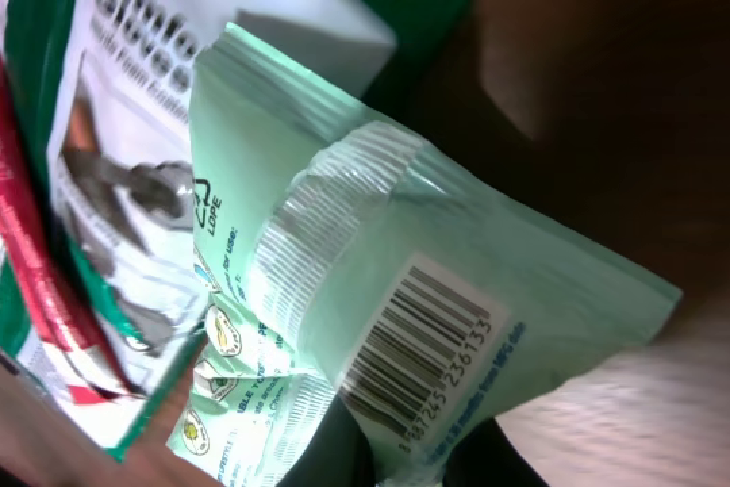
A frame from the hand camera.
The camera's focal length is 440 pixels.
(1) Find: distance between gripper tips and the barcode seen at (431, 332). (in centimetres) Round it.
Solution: ~4 cm
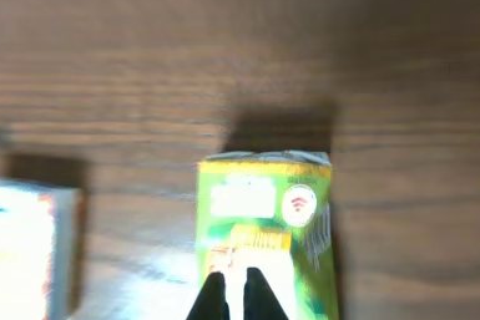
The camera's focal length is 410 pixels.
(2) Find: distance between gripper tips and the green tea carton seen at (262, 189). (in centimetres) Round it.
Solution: ~7 cm
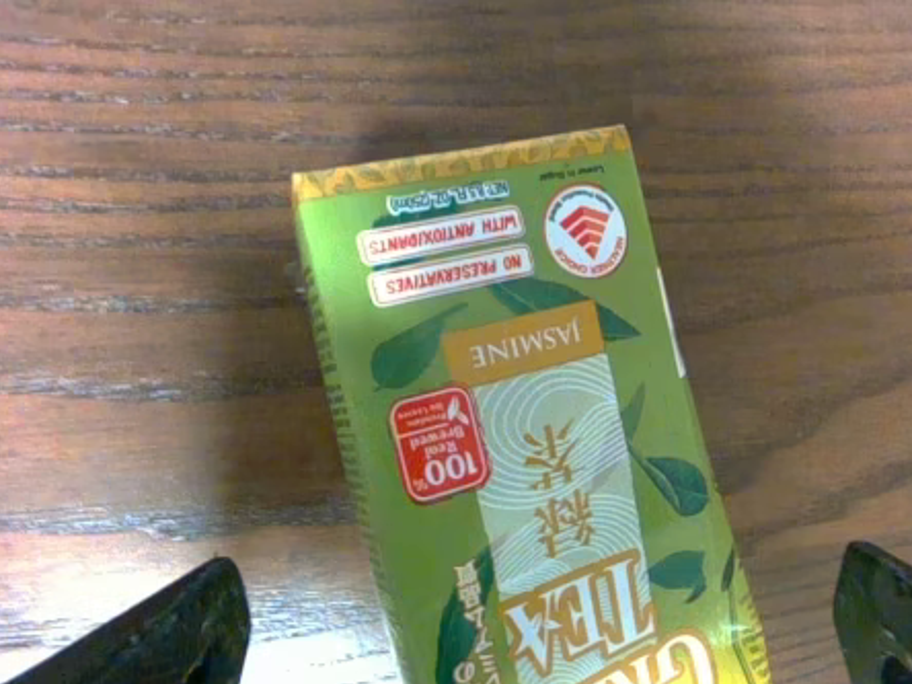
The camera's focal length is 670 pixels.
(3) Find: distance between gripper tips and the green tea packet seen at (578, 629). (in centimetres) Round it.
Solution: ~1 cm
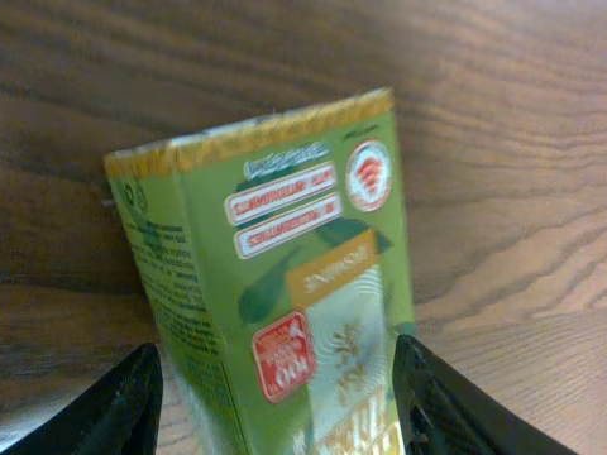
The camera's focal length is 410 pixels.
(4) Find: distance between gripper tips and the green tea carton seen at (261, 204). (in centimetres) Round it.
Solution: ~4 cm
